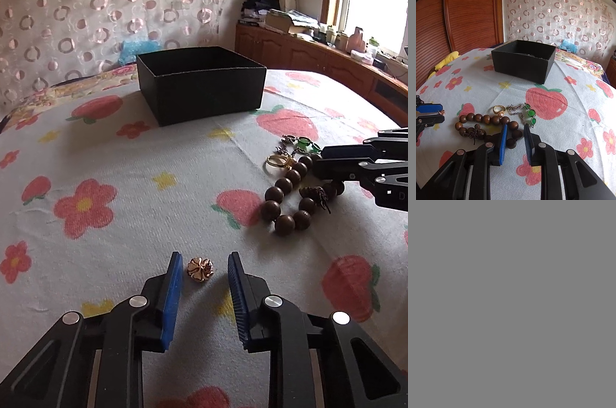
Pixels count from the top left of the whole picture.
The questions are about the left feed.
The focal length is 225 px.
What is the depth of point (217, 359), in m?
0.095
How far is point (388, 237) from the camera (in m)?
0.142
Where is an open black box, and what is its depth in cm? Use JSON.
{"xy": [202, 82], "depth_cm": 20.2}
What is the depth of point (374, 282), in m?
0.118
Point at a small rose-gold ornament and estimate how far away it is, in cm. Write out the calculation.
Pixel: (200, 269)
Endpoints: (190, 260), (210, 277)
Apparent size = sqrt((210 - 190)^2 + (277 - 260)^2) = 26 px
Physical size: about 1.5 cm
Distance = focal length * physical size / apparent size = 225 * 1.5 / 26 = 13.0 cm
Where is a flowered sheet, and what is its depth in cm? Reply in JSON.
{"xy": [118, 159], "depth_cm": 19.0}
